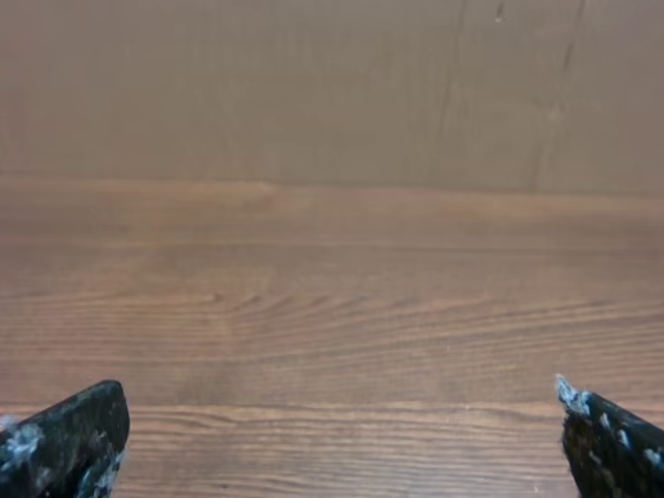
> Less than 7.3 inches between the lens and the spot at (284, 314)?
No.
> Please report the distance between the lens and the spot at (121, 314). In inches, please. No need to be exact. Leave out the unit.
15
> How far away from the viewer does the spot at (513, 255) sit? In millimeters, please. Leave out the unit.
481
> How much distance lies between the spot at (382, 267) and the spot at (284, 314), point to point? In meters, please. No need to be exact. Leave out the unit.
0.12
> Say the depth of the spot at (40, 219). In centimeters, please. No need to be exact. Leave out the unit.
52
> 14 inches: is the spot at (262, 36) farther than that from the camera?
Yes.
